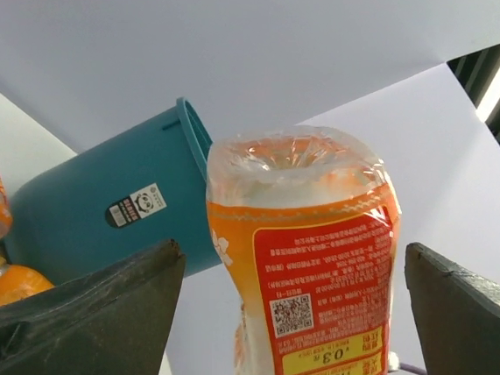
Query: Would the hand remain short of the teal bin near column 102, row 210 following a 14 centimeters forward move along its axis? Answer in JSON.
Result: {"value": true}
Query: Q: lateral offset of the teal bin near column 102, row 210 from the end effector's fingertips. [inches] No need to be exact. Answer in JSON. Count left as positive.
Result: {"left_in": 9}
